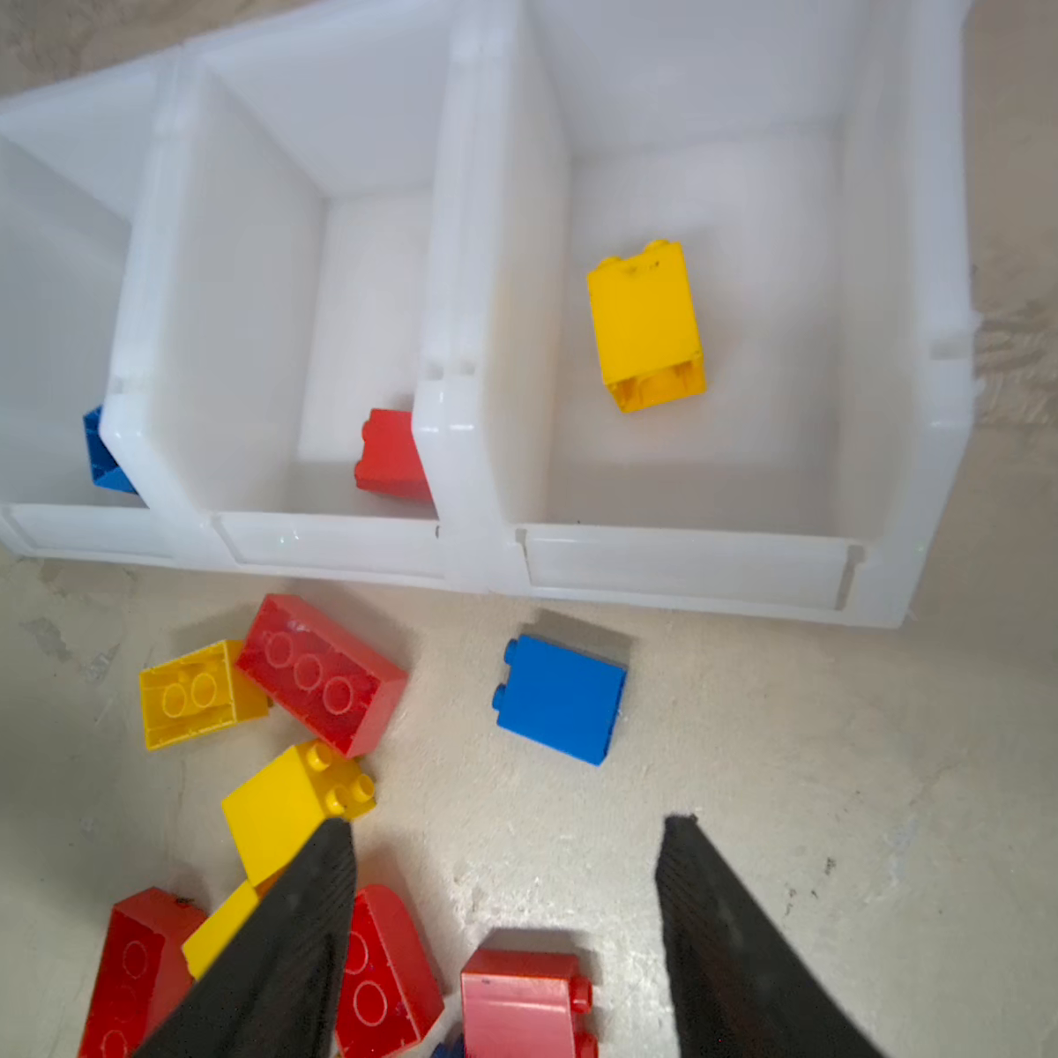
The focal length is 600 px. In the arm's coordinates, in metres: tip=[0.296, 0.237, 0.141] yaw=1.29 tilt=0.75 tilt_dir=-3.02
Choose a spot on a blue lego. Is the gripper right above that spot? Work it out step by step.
Blue lego: at (560, 696)
Spot straight below the gripper: (623, 746)
Offset right in the picture ≈ -0.019 m
Offset up in the picture ≈ 0.018 m
Picture right, in the arm's axes = (cos(yaw), sin(yaw)) = (cos(1.29), sin(1.29)) = (0.277, 0.961)
Picture up, in the arm's axes = (-sin(yaw), cos(yaw)) = (-0.961, 0.277)
Move = offset right × picture right + offset up × picture up = -0.019 × (0.277, 0.961) + 0.018 × (-0.961, 0.277) = (-0.023, -0.013) m
Goal = tip + move = (0.296, 0.237) + (-0.023, -0.013) = (0.273, 0.224) m
Length of the move = √((-0.023)² + (-0.013)²) = 0.026 m
Lined up (within 0.02 m)? 0.026 ≥ 0.02, so no
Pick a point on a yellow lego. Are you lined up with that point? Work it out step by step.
Yellow lego: at (637, 292)
Spot straight below the gripper: (623, 746)
Offset right in the picture ≈ 0.017 m
Offset up in the picture ≈ 0.138 m
Picture right, in the arm's axes = (cos(yaw), sin(yaw)) = (cos(1.29), sin(1.29)) = (0.277, 0.961)
Picture up, in the arm's axes = (-sin(yaw), cos(yaw)) = (-0.961, 0.277)
Move = offset right × picture right + offset up × picture up = 0.017 × (0.277, 0.961) + 0.138 × (-0.961, 0.277) = (-0.128, 0.055) m
Goal = tip + move = (0.296, 0.237) + (-0.128, 0.055) = (0.168, 0.292) m
Length of the move = √((-0.128)² + 0.055²) = 0.139 m
Lined up (within 0.02 m)? 0.139 ≥ 0.02, so no
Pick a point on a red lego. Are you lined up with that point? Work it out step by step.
Red lego: at (331, 681)
Spot straight below the gripper: (623, 746)
Offset right in the picture ≈ -0.106 m
Offset up in the picture ≈ 0.021 m
Picture right, in the arm's axes = (cos(yaw), sin(yaw)) = (cos(1.29), sin(1.29)) = (0.277, 0.961)
Picture up, in the arm's axes = (-sin(yaw), cos(yaw)) = (-0.961, 0.277)
Move = offset right × picture right + offset up × picture up = -0.106 × (0.277, 0.961) + 0.021 × (-0.961, 0.277) = (-0.050, -0.096) m
Goal = tip + move = (0.296, 0.237) + (-0.050, -0.096) = (0.246, 0.141) m
Length of the move = √((-0.050)² + (-0.096)²) = 0.108 m
Lined up (within 0.02 m)? 0.108 ≥ 0.02, so no
